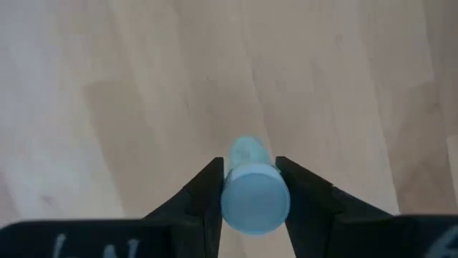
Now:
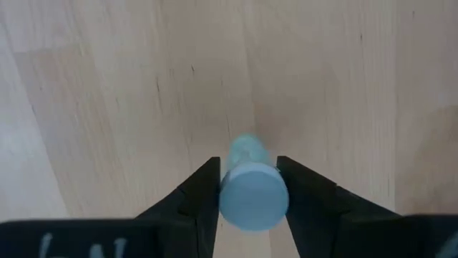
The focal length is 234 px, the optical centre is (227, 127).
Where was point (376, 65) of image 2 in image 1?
[355, 59]
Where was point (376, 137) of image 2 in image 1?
[365, 116]
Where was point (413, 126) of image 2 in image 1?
[394, 103]
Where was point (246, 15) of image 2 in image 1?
[249, 36]
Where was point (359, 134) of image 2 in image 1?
[351, 115]
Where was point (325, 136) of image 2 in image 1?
[323, 120]
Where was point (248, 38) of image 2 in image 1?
[253, 52]
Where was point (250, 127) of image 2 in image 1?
[262, 119]
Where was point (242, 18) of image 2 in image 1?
[247, 39]
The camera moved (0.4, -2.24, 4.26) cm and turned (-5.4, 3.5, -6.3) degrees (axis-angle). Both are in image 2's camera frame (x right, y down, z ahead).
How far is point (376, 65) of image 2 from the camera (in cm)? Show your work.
In image 1: (355, 59)
Lens distortion: small
With the camera's turn undone = (355, 59) rotated by (5.4, -3.5, 6.3) degrees = (348, 51)
Parallax in x = 348 - 376 = -28 px
Pixels from centre = 348 - 227 = 121 px
Depth = (focal length × move right - pixels from centre × move ahead) / parallax = (234 × 0.4 - 121 × 4.26) / (-28) = (93.6 - 515.46) / (-28) = -421.86 / (-28) = 15.1 cm
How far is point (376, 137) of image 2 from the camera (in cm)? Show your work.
In image 1: (365, 116)
Lens distortion: small
With the camera's turn undone = (365, 116) rotated by (5.4, -3.5, 6.3) degrees = (349, 109)
Parallax in y = 109 - 137 = -28 px
Pixels from centre = 109 - 127 = -18 px
Depth = (focal length × move down - pixels from centre × move ahead) / parallax = (234 × (-2.24) - (-18) × 4.26) / (-28) = (-524.16 - (-76.68)) / (-28) = -447.48 / (-28) = 16.0 cm
